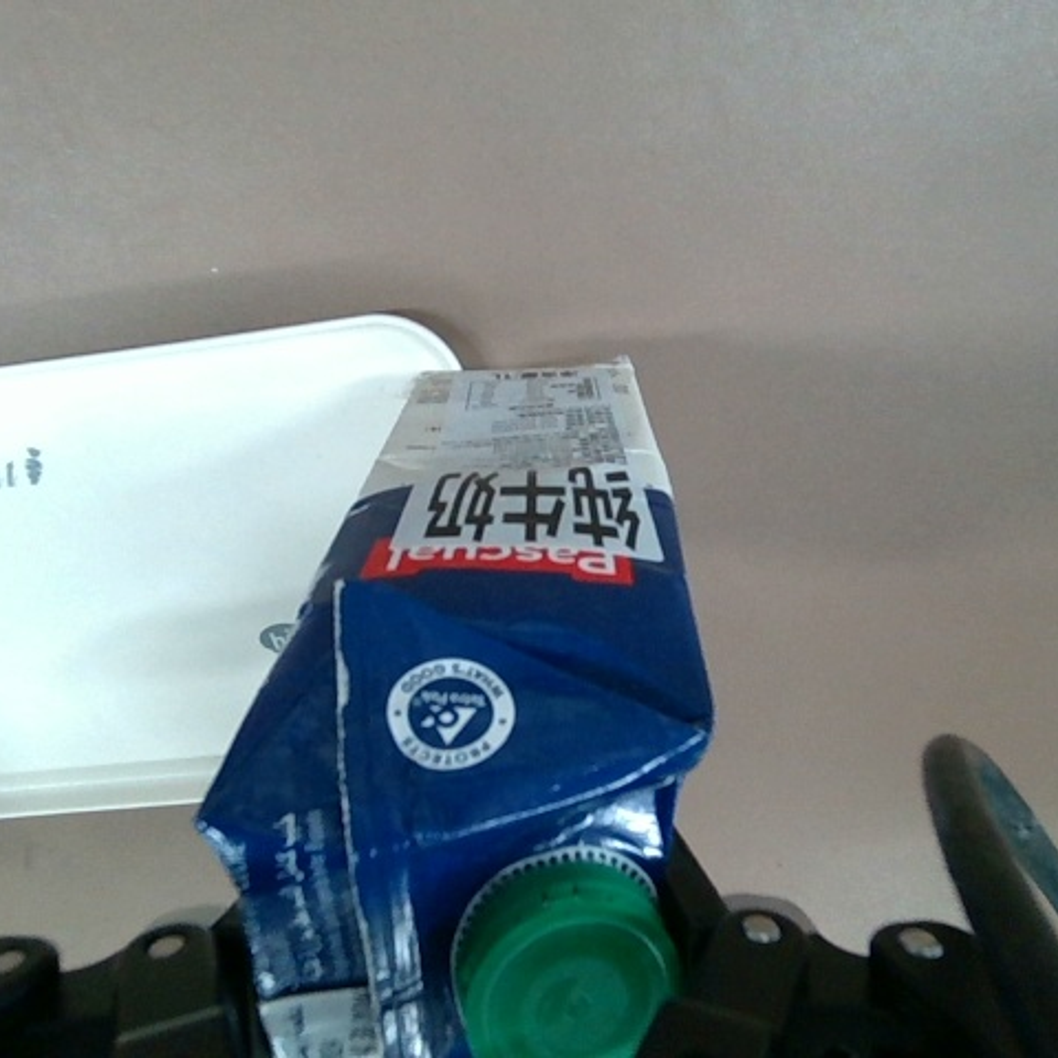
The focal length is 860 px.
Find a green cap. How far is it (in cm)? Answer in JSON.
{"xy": [565, 953], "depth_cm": 11.1}
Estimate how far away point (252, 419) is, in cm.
35.1
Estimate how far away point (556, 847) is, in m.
0.118
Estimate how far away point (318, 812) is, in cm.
11.3
